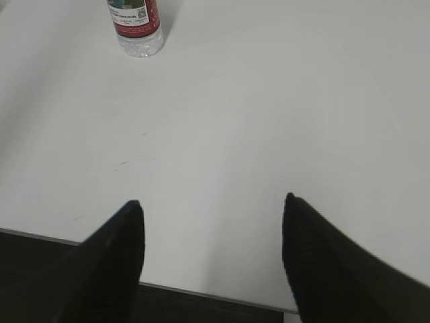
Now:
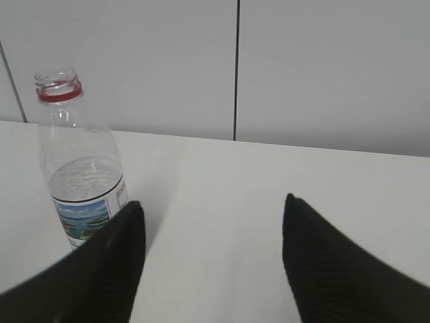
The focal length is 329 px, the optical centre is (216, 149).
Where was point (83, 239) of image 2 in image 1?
[124, 9]
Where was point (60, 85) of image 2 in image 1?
out of view
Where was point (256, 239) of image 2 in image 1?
[248, 29]
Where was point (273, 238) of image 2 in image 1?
[262, 29]
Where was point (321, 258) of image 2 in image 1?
on the gripper
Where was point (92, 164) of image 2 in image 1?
out of view
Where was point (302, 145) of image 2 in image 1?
out of view
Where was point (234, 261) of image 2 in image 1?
[231, 43]
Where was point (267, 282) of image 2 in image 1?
[254, 55]
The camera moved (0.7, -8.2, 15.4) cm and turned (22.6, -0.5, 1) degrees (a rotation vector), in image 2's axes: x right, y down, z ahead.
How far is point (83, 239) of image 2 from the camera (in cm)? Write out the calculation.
In image 1: (124, 9)
Lens distortion: small
Corrected for the turn = (124, 9) rotated by (-22.6, 0.5, -1) degrees = (133, 148)
Parallax in y = 148 − 239 = -91 px
Pixels from centre = 148 − 149 = -1 px
Depth = (focal length × move down − pixels from centre × move ahead) ÷ parallax = (329 × (-8.2) − (-1) × 15.4) ÷ (-91) = (-2697.8 − (-15.4)) ÷ (-91) = -2682.4 ÷ (-91) = 29.5 cm
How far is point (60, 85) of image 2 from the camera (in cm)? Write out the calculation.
In image 1: out of view, so can't triangulate
Depth ≈ 24.0 cm
